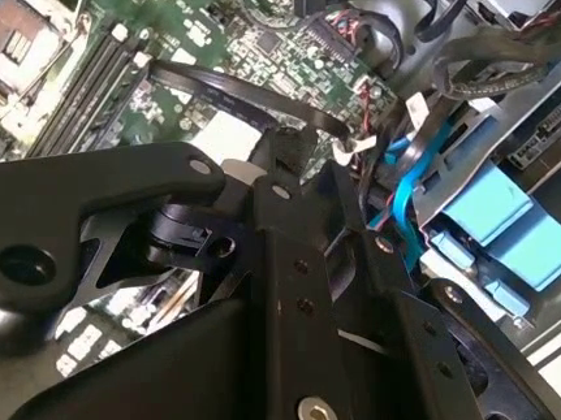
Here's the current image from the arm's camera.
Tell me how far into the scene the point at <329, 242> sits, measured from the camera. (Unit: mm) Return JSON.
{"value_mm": 127}
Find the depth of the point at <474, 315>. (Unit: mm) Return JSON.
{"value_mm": 112}
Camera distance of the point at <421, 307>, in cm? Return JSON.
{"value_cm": 9.6}
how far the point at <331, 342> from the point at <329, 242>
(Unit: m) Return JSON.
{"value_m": 0.050}
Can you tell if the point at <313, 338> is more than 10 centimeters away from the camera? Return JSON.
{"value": false}
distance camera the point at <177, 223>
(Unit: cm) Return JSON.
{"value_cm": 10.1}
